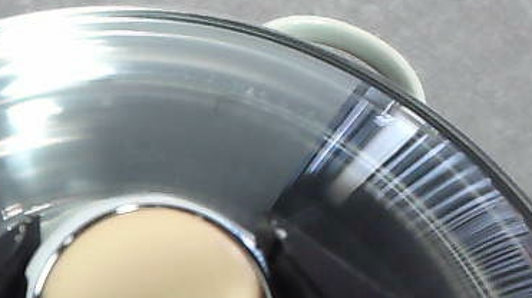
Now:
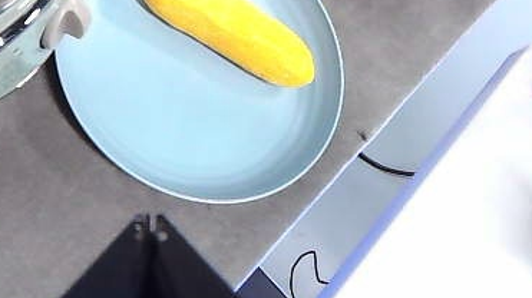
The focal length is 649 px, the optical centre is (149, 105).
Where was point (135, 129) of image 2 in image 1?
out of view
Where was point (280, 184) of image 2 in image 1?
out of view
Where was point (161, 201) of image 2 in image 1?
out of view
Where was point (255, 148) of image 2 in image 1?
out of view
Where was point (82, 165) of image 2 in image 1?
out of view
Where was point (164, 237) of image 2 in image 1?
on the gripper
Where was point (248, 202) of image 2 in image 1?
out of view
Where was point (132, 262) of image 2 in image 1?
on the gripper
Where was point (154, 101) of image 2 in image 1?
out of view
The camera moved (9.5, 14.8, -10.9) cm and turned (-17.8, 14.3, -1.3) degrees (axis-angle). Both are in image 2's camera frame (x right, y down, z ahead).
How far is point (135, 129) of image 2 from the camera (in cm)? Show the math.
Match in image 1: out of view, so can't triangulate
Depth by eye: about 40.2 cm
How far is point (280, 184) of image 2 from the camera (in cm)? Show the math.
Match in image 1: out of view, so can't triangulate
Depth by eye: about 40.5 cm
